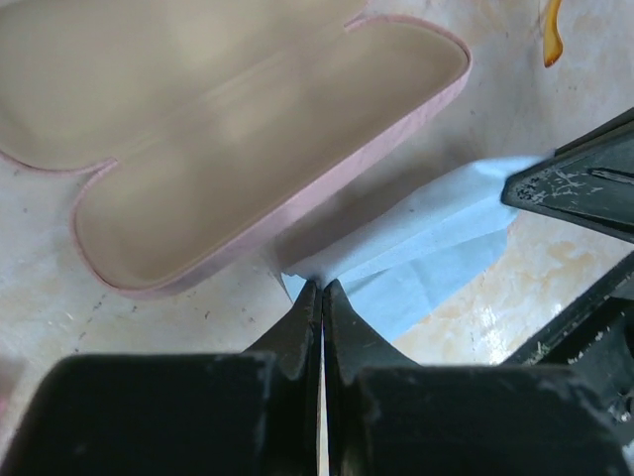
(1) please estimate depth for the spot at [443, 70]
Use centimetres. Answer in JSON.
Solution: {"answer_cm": 15.3}
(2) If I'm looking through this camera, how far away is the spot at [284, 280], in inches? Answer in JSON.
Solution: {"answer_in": 6.8}
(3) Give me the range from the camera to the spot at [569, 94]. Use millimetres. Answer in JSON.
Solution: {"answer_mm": 247}
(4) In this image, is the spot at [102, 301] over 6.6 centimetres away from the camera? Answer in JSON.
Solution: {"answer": true}
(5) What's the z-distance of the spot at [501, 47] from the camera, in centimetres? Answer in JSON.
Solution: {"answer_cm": 21.8}
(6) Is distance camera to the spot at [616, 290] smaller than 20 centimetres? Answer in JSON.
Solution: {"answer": false}
